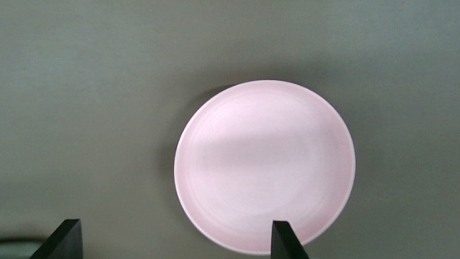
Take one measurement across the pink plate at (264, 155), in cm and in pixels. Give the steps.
Actual span ≈ 20.0 cm
Opposite edges: (177, 191), (351, 140)
Span in pixels = √((351 − 177)² + (191 − 140)²) = 181 px
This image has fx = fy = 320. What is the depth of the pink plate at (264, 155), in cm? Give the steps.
Distance from the camera = focal length × actual span / span in pixels = 320 × 20.0 / 181 = 35.4 cm
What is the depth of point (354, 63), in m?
0.370
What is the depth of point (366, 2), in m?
0.360
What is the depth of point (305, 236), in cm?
37.4
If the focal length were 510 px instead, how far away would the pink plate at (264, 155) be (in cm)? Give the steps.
Distance from the camera = focal length × actual span / span in pixels = 510 × 20.0 / 181 = 56.4 cm
